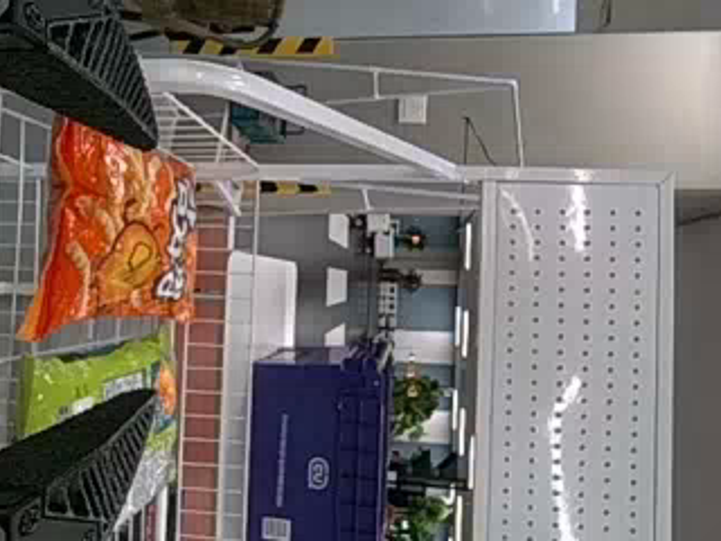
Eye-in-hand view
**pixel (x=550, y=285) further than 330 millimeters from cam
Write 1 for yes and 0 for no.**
1

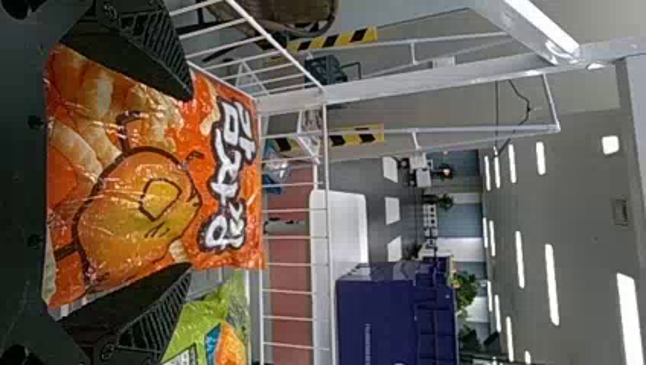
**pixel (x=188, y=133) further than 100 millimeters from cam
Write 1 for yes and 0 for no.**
1

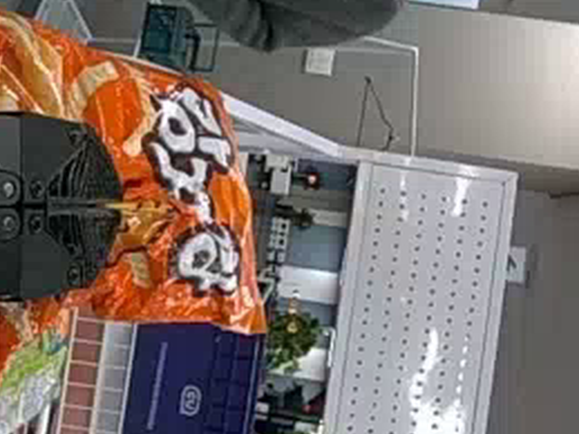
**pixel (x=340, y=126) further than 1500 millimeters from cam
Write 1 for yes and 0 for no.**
1

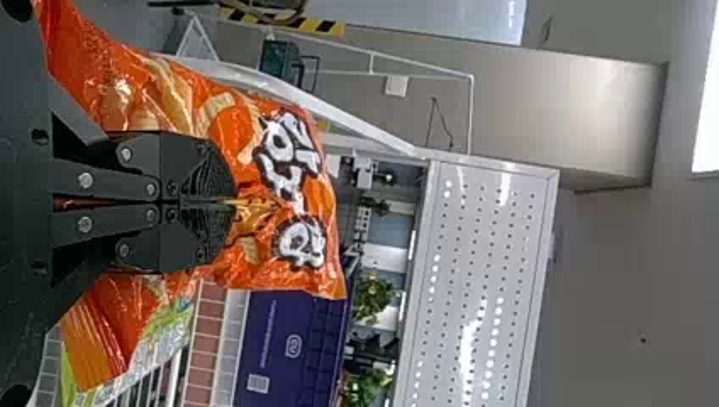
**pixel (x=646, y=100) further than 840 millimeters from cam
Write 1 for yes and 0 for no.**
1

